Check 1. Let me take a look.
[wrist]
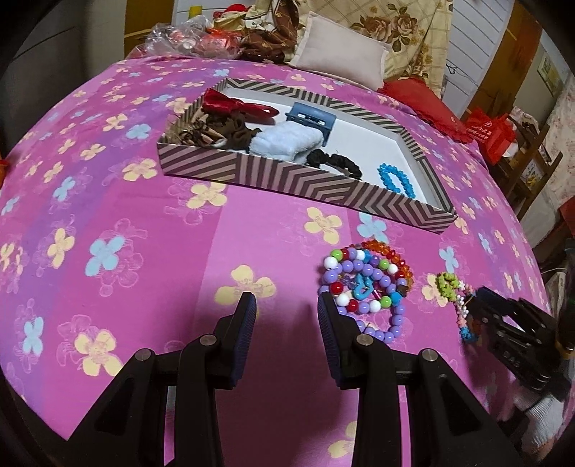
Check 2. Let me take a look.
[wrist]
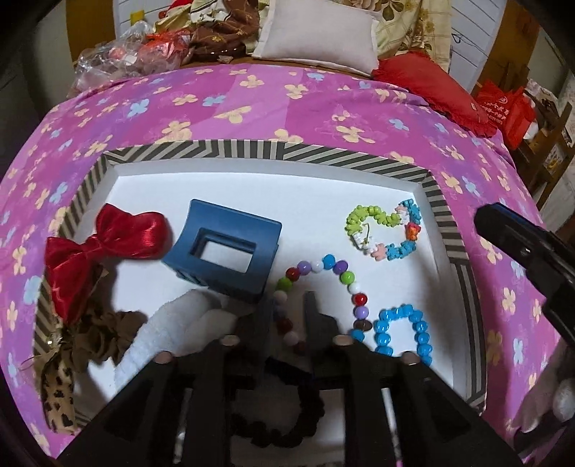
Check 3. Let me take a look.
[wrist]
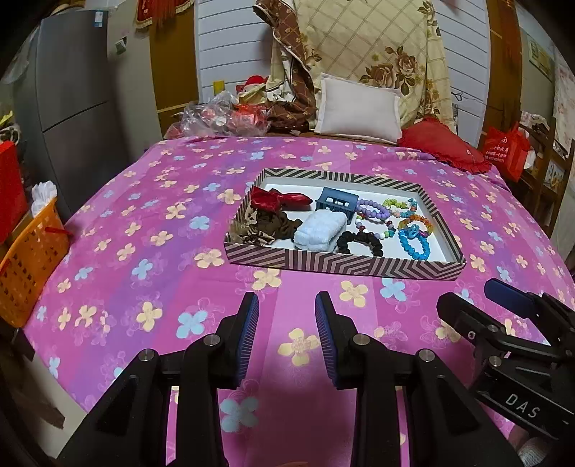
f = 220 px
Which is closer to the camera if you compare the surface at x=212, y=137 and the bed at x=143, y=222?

bed at x=143, y=222

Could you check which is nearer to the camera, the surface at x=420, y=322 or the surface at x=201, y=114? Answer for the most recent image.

surface at x=420, y=322

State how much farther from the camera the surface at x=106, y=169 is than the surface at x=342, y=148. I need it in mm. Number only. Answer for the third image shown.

326

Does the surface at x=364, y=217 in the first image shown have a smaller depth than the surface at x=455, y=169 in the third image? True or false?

True

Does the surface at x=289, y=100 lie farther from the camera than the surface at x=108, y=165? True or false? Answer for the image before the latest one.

True

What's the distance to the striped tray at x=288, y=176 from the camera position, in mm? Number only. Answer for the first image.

185

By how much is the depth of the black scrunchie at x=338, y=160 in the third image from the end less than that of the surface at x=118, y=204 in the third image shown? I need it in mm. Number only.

198

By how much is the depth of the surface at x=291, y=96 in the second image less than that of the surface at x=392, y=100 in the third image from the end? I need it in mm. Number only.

232

